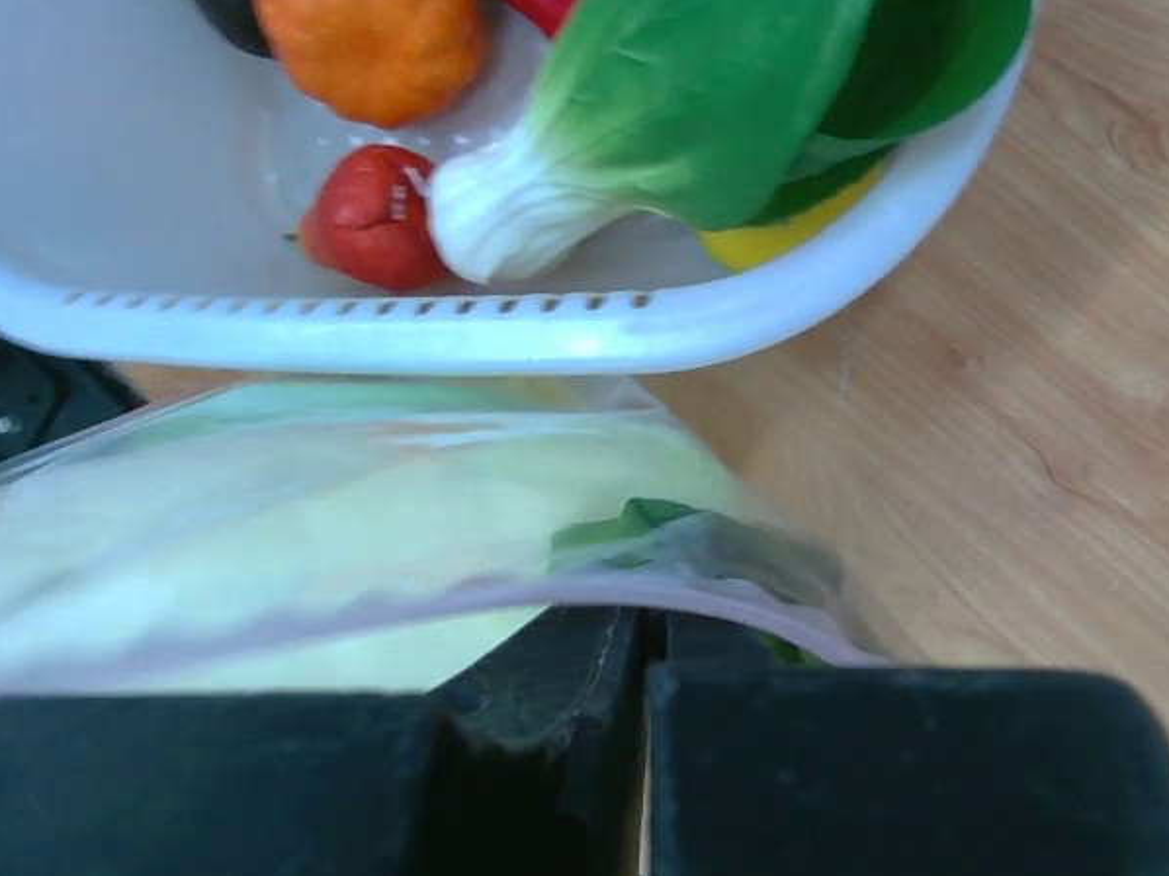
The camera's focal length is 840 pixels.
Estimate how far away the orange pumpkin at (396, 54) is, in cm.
30.9
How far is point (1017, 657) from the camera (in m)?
0.325
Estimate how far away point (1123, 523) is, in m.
0.311
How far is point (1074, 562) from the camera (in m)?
0.317
